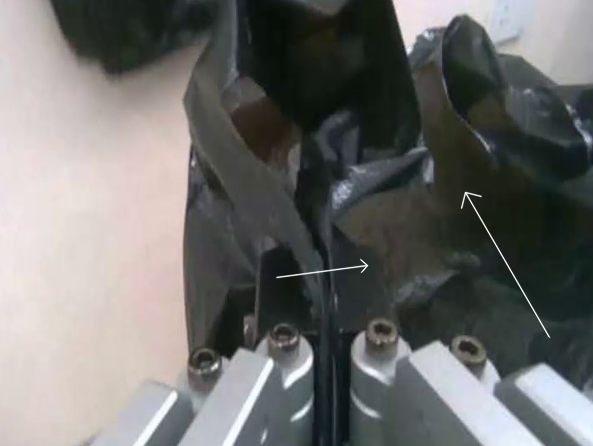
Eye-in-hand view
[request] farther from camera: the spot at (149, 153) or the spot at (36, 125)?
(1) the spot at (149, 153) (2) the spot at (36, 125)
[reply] 1
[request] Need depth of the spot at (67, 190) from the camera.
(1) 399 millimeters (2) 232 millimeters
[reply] 1
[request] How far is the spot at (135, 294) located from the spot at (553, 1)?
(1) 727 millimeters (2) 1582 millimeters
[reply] 1
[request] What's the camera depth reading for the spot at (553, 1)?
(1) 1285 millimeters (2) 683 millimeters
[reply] 2
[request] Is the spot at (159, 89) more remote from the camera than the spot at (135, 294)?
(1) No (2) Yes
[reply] 1
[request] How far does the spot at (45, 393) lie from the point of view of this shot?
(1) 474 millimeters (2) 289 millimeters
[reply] 1
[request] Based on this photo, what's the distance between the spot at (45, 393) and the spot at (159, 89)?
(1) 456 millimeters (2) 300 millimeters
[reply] 2
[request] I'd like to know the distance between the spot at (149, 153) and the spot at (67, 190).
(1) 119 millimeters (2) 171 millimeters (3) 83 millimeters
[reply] 3
